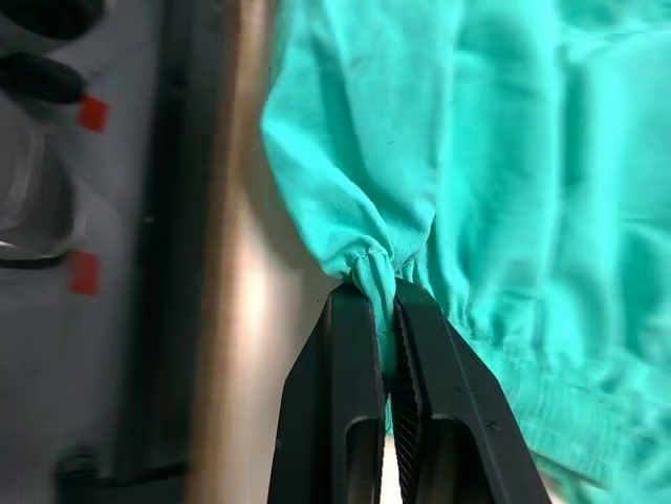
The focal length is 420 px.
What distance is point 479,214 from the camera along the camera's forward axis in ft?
0.369

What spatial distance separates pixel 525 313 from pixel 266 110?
0.088 meters

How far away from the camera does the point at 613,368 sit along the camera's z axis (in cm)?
13.0

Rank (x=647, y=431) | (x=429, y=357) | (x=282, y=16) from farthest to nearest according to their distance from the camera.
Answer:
(x=647, y=431) > (x=282, y=16) > (x=429, y=357)

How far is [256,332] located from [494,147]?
0.083 m

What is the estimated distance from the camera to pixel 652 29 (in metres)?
0.138

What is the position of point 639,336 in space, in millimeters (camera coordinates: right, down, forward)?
(102, 28, 134)

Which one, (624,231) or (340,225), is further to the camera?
(624,231)

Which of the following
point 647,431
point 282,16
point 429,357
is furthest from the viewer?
point 647,431

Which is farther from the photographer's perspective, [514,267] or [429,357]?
[514,267]

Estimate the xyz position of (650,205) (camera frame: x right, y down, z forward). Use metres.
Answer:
(0.107, -0.015, 0.135)

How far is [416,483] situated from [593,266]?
0.095m

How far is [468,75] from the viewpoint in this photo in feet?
0.369

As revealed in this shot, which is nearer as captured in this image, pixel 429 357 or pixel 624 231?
pixel 429 357

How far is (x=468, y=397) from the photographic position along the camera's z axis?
64 mm

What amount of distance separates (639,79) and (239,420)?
0.163 m

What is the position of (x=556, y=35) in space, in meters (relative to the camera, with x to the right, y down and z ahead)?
(0.070, -0.066, 0.126)

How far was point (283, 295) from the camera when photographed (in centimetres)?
11.8

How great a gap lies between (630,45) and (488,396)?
0.447ft

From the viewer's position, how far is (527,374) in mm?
118

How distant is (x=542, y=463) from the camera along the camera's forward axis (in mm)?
123

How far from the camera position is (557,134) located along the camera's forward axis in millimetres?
114
